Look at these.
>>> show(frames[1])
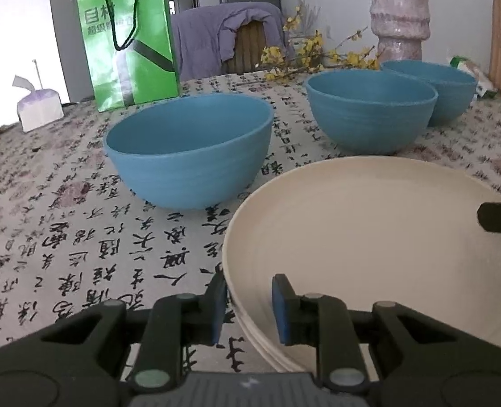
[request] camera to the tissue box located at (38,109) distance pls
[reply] About 59.7 centimetres.
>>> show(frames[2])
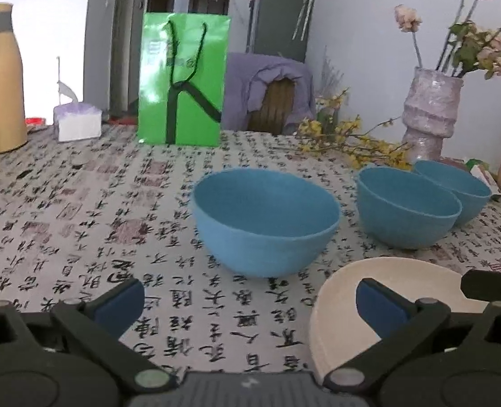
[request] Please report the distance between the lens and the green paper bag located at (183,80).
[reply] About 63.6 centimetres.
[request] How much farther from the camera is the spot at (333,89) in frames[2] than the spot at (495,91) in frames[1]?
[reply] 178.8 centimetres.
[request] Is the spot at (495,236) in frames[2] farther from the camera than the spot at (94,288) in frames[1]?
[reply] Yes.
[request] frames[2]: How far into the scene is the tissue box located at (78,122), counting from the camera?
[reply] About 64.2 centimetres.
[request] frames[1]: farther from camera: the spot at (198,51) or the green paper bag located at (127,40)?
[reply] The spot at (198,51).
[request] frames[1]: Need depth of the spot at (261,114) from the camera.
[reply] About 30.0 centimetres.
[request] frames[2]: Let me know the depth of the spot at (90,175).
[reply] About 50.7 centimetres.
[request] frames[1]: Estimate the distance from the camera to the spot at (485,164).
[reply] About 32.0 centimetres.
